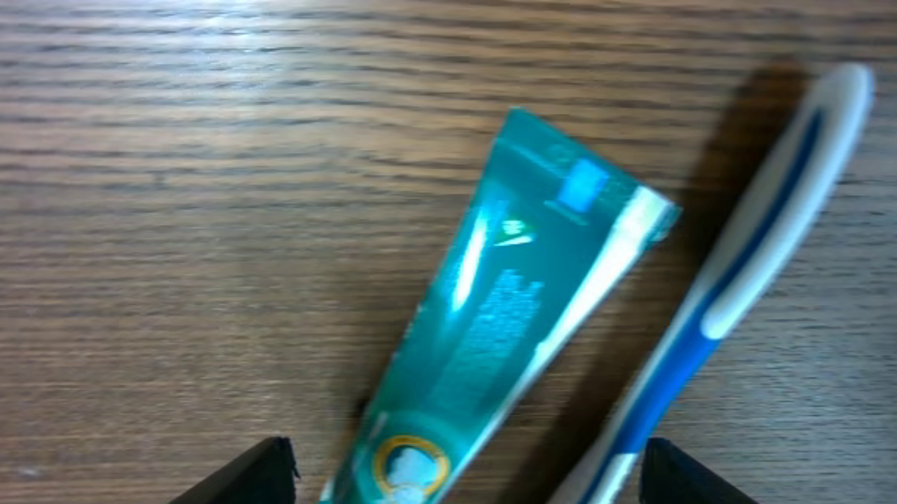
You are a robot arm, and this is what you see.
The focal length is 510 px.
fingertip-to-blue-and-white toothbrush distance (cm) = 7
